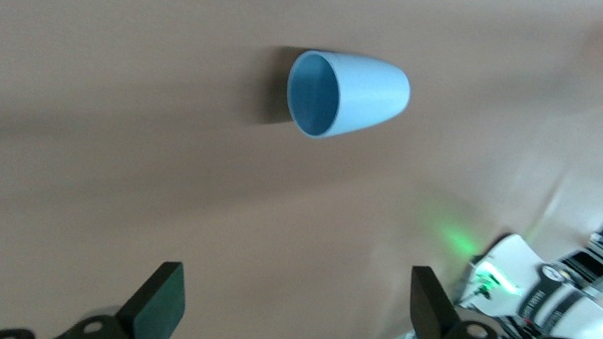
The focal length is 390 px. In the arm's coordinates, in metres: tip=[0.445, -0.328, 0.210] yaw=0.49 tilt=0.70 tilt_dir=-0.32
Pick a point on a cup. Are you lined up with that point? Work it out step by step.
Cup: at (348, 94)
Spot straight below the gripper: (178, 97)
Error right in the picture ≈ 0.124 m
Error up in the picture ≈ -0.001 m
Picture right, in the arm's axes = (cos(yaw), sin(yaw)) = (cos(0.49), sin(0.49)) = (0.882, 0.471)
Picture up, in the arm's axes = (-sin(yaw), cos(yaw)) = (-0.471, 0.882)
Move = error right × picture right + error up × picture up = 0.124 × (0.882, 0.471) + (-0.001) × (-0.471, 0.882) = (0.110, 0.058) m
New position = tip + move = (0.445, -0.328) + (0.110, 0.058) = (0.555, -0.270) m
Length of the move = √(0.110² + 0.058²) = 0.124 m
Lined up (within 0.02 m)? 0.124 ≥ 0.02, so no
